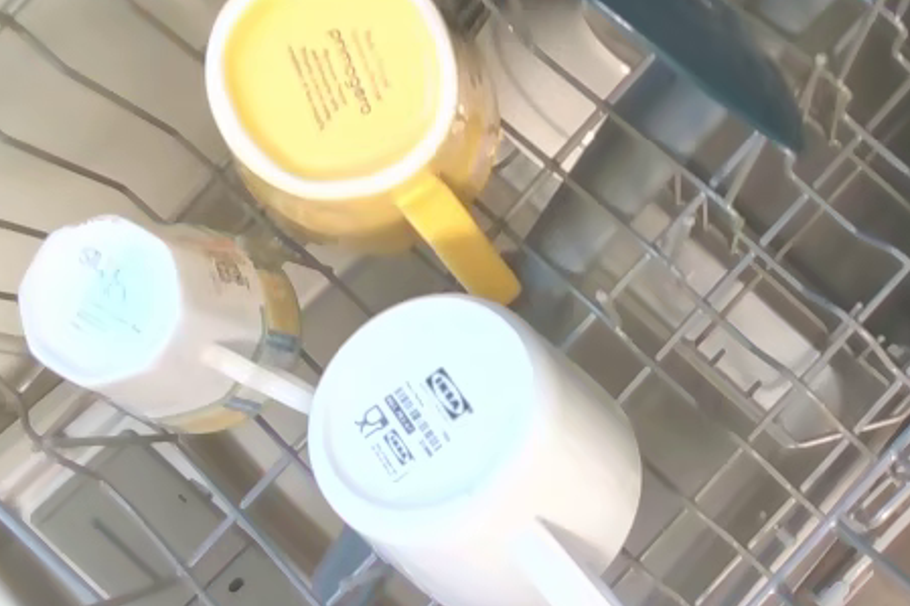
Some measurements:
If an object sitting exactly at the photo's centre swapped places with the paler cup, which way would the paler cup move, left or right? Right.
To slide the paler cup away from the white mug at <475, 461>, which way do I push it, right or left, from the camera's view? Left.
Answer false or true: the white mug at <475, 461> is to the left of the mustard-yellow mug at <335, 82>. False.
